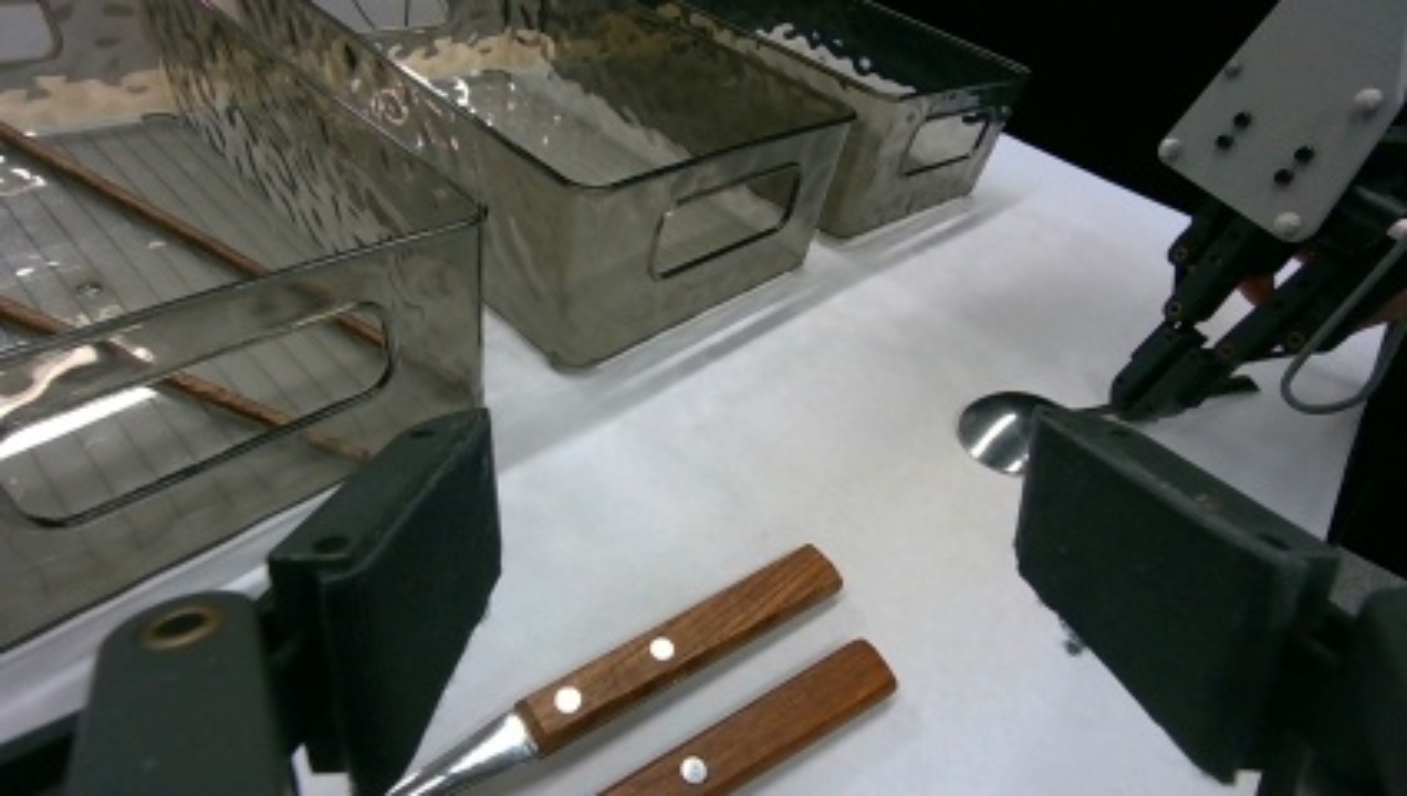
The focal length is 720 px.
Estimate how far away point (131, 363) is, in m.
0.14
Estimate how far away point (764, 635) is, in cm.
20.1
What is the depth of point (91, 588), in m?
0.17
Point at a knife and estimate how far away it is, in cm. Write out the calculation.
Pixel: (665, 655)
Edge pixels: (602, 658), (629, 708)
Size in the image = √((629 - 602)² + (708 - 658)²) = 57 px
Real size ≈ 1.3 cm
Distance = focal length × real size / size in the image = 720 × 1.3 / 57 = 16.4 cm
